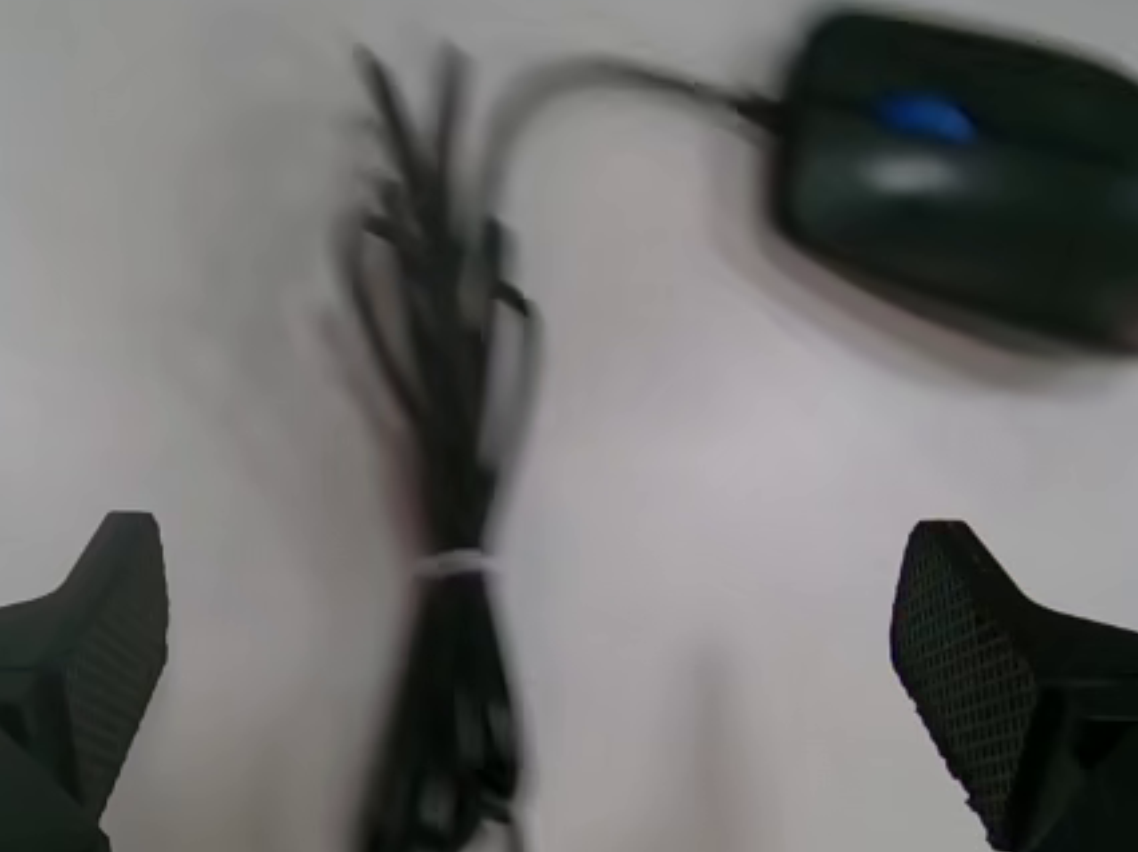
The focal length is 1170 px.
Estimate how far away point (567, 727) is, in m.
0.218
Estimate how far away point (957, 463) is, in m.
0.248
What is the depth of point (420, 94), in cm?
22.3
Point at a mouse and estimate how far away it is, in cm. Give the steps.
Position in the image: (1005, 174)
Edges: (946, 325), (1017, 40)
Size in the image = √((1017 - 946)² + (325 - 40)²) = 294 px
True size ≈ 6.2 cm
Depth = focal length · true size / size in the image = 1170 · 6.2 / 294 = 24.7 cm
